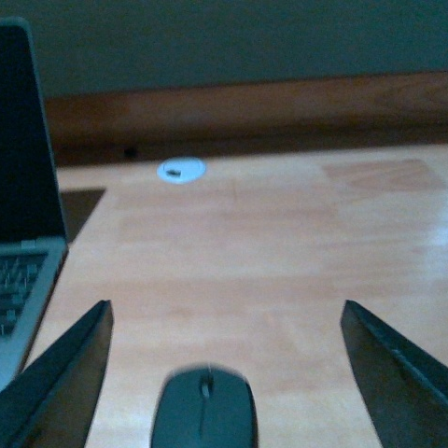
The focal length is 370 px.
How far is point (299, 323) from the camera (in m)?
0.291
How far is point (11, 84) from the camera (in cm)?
32.8
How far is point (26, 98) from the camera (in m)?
0.334
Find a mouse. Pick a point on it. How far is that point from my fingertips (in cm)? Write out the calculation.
Where the fingertips would meet: pixel (218, 312), depth ≈ 10.0 cm
Mouse: pixel (205, 406), depth ≈ 21.8 cm
Forward = object depth - fingertip depth = 21.8 - 10.0 = 11.8 cm
Right of the fingertips ≈ 0.2 cm
Down from the fingertips ≈ 8.3 cm
Distance = √(forward² + right² + down²) = √(11.8² + 0.2² + 8.3²) = 14.4 cm
